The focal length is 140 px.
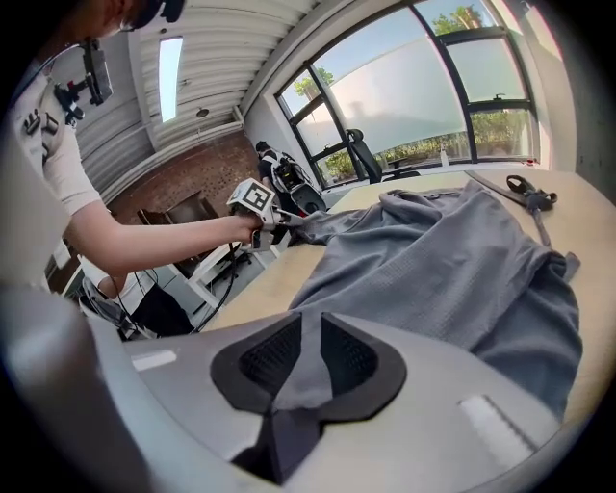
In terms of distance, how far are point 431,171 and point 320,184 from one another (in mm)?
1971

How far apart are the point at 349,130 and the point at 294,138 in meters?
1.534

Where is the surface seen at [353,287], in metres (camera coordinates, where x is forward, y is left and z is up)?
(0.202, -0.059, -0.064)

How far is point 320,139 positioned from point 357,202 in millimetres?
2359

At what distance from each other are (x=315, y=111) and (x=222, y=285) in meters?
3.312

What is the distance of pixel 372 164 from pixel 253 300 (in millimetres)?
1591

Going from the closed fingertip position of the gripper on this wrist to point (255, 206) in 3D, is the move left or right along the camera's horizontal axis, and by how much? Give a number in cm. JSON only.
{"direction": "left", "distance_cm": 11.6}

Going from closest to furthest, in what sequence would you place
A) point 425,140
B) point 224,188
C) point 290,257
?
point 290,257
point 425,140
point 224,188

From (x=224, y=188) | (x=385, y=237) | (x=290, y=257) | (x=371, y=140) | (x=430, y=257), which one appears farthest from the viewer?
(x=224, y=188)

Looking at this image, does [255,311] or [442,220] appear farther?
[255,311]

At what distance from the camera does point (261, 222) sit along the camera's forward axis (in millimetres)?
318

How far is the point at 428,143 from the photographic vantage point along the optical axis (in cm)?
133.5

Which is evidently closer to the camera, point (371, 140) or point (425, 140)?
point (425, 140)

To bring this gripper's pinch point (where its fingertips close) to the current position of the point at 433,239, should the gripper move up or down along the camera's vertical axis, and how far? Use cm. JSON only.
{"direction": "up", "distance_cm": 6.0}

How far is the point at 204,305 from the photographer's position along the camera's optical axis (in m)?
1.941

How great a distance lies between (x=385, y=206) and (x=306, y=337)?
0.334m

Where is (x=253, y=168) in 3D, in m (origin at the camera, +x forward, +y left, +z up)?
(2.930, 1.337, 1.709)

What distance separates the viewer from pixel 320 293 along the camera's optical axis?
227mm

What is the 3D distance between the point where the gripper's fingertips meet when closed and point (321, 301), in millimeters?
107

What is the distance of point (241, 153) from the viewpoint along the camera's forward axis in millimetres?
2699

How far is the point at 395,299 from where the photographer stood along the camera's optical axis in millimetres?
161

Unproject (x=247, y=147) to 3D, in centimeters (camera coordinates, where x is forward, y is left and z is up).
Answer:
(277.5, 146.9, 216.9)

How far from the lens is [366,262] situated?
241mm

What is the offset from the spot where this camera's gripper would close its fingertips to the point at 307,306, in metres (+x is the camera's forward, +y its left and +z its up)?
(0.100, 0.001, -0.042)

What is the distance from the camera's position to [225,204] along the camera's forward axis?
2.640m

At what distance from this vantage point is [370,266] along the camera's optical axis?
0.233m

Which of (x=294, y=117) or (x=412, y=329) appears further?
(x=294, y=117)
